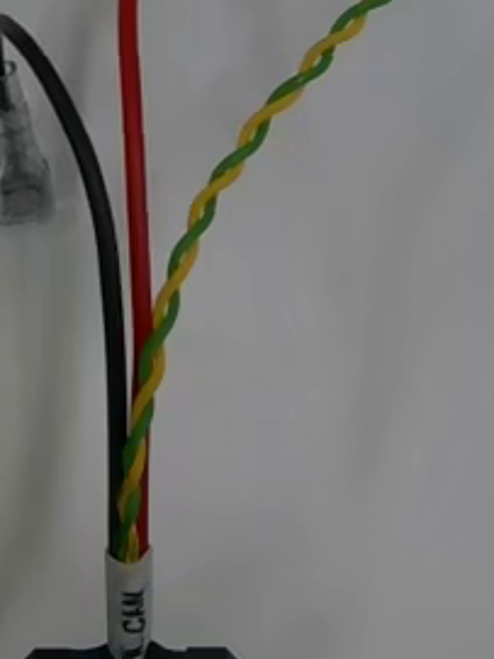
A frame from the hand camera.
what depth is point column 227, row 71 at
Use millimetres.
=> Approximately 119 millimetres.
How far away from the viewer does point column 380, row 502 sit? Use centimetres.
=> Approximately 15.1 centimetres.
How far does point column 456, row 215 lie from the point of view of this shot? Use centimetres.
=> Approximately 13.1 centimetres.
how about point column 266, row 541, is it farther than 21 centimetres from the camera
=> No.
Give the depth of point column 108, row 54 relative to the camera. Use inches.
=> Approximately 4.6 inches.
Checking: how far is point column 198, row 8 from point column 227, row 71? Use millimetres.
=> Approximately 9 millimetres.
